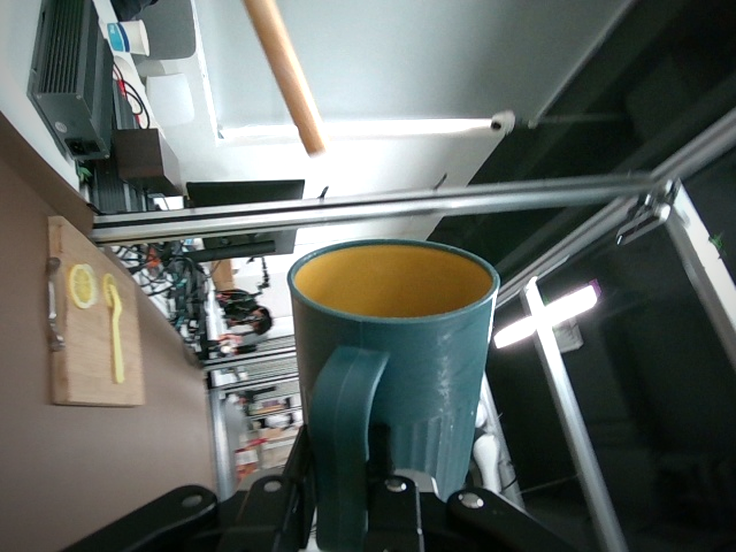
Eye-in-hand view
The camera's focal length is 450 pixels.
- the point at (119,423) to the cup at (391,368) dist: 75.7 cm.
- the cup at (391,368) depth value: 13.2 cm.
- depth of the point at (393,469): 13.3 cm.
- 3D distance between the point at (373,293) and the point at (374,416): 7.2 cm.
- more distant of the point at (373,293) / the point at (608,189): The point at (608,189).
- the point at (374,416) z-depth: 13.8 cm.
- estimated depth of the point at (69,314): 55.4 cm.
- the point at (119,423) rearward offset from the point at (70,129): 10.0 cm.
